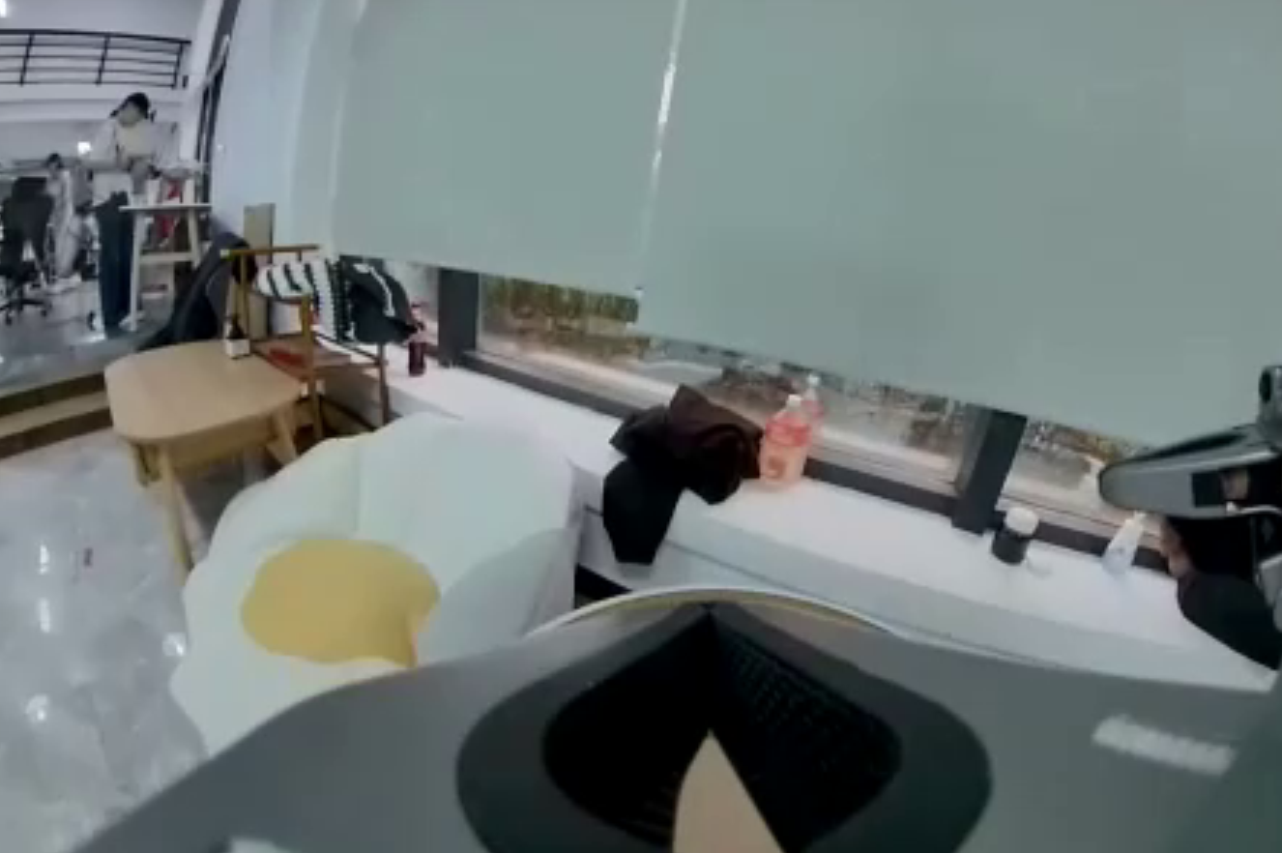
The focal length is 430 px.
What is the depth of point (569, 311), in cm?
135.3
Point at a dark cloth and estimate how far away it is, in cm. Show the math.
Pixel: (677, 456)
Opposite edges: (603, 520), (733, 413)
Size in the image = √((733 - 603)² + (520 - 413)²) = 168 px
Physical size ≈ 35.0 cm
Depth = focal length · physical size / size in the image = 430 · 35.0 / 168 = 89.6 cm
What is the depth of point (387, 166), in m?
1.356
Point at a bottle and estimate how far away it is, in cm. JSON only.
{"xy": [793, 439], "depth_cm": 95.8}
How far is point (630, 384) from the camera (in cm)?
131.4
